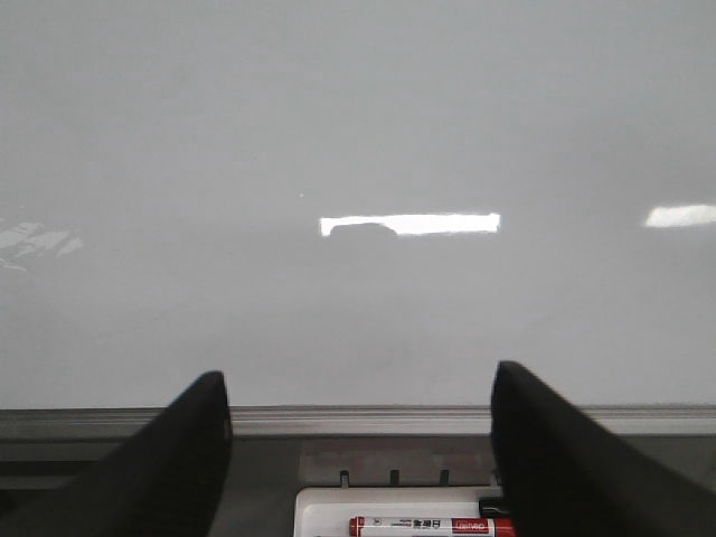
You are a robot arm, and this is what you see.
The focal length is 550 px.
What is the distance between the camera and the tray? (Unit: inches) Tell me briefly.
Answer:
The tray sits 17.2 inches from the camera.
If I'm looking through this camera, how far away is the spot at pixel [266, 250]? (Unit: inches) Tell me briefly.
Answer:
Along the camera's viewing axis, the spot at pixel [266, 250] is 13.0 inches out.
